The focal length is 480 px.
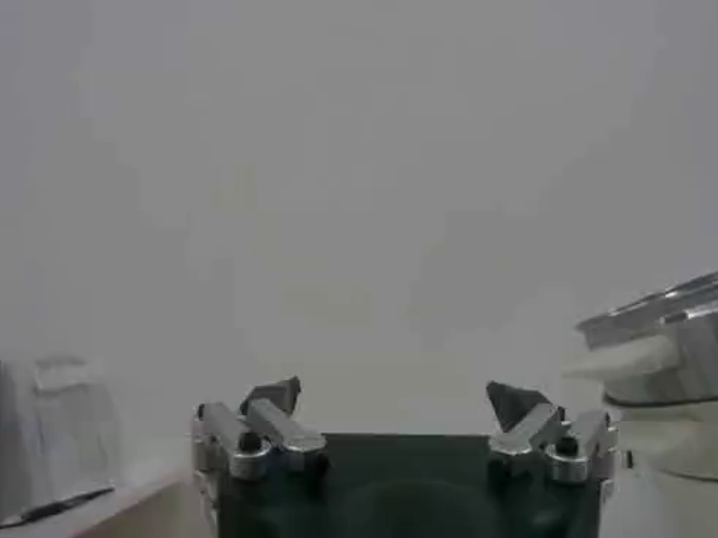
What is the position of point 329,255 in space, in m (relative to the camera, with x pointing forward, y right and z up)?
(0.702, -0.042, 0.020)

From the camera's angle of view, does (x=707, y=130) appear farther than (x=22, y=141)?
No

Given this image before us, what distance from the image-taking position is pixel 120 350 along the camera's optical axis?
0.718m

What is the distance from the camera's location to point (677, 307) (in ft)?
1.120

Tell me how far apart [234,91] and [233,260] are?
25.7cm

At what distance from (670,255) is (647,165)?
0.129m

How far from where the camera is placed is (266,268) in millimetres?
706

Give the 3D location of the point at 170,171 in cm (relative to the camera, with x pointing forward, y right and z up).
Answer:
(73.0, -28.3, 14.6)

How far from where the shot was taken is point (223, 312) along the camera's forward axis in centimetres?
70.6

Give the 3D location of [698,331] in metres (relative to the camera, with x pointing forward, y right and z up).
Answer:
(0.328, 0.236, -0.043)

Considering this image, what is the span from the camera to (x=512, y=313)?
68.8cm

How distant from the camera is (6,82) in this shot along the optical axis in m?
0.773

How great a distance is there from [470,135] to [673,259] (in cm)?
33.3

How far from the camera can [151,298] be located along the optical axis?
718 mm

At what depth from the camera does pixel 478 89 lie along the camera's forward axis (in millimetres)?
708

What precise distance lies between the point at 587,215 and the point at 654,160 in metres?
0.120

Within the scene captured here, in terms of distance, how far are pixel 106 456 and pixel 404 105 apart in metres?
0.670

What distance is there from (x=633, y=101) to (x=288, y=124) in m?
0.499

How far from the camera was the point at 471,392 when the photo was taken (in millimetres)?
680
